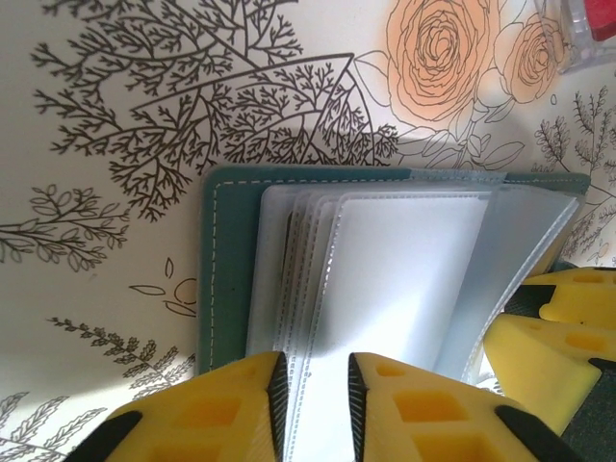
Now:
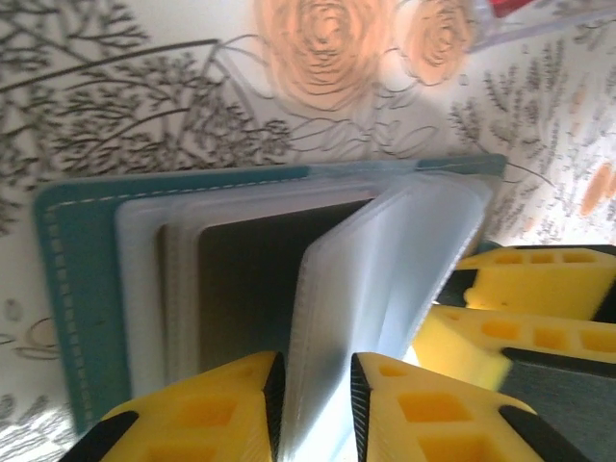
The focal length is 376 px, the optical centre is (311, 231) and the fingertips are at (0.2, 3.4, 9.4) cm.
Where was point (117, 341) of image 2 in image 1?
[240, 308]
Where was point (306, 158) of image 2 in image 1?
[408, 162]
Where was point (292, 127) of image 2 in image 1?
[400, 133]
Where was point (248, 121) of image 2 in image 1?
[366, 125]
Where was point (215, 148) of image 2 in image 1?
[337, 146]
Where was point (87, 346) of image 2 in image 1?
[219, 308]
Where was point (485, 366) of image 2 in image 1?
[571, 374]
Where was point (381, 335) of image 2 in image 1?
[450, 338]
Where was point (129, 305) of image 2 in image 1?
[255, 277]
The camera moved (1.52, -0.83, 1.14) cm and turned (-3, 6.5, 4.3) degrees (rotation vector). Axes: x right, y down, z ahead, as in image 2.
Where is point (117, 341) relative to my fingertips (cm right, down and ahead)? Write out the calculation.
In image 1: (240, 308)
Lens distortion: small
Without the rotation = (240, 308) rotated by (3, -6.5, -4.3) degrees = (201, 296)
Disparity in x = 201 − 117 = 84 px
Pixels from centre = 201 − 311 = -110 px
Depth = (focal length × move right − pixels from centre × move ahead) / disparity = (376 × 1.52 − (-110) × 1.14) / 84 = (571.52 − (-125.4)) / 84 = 696.92 / 84 = 8.3 cm
Right of the camera = (x − centre x) × depth / focal length = (117 − 311) × 8.3 / 376 = -4.3 cm
Down from the camera = (y − centre y) × depth / focal length = (341 − 231) × 8.3 / 376 = 2.4 cm
Offset = (right, down, depth) − fingertips = (-4.3, 2.4, 8.3) − (0.2, 3.4, 9.4) = (-4.5, -1.0, -1.1) cm
Between the fingers? maybe
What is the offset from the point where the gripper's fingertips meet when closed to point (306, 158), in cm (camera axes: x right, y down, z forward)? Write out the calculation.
In image 1: (408, 162)
Lens distortion: small
Without the rotation = (408, 162) rotated by (3, -6.5, -4.3) degrees = (358, 138)
Disparity in x = 358 − 306 = 52 px
Pixels from centre = 358 − 311 = 47 px
Depth = (focal length × move right − pixels from centre × move ahead) / disparity = (376 × 1.52 − 47 × 1.14) / 52 = (571.52 − 53.58) / 52 = 517.94 / 52 = 10.0 cm
Right of the camera = (x − centre x) × depth / focal length = (306 − 311) × 10.0 / 376 = -0.1 cm
Down from the camera = (y − centre y) × depth / focal length = (158 − 231) × 10.0 / 376 = -1.9 cm
Offset = (right, down, depth) − fingertips = (-0.1, -1.9, 10.0) − (0.2, 3.4, 9.4) = (-0.3, -5.3, 0.6) cm
Between the fingers? no
